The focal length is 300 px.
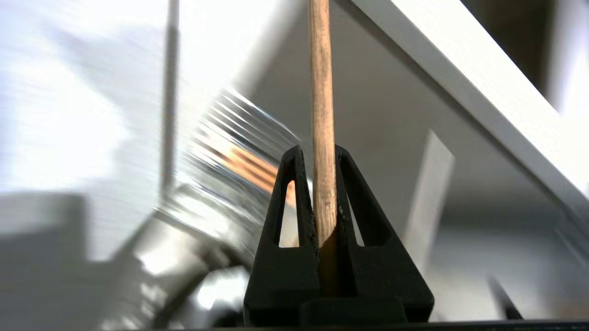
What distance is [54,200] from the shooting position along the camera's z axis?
0.220 meters

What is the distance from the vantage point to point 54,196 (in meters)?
0.219

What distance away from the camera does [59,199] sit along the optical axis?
221 mm
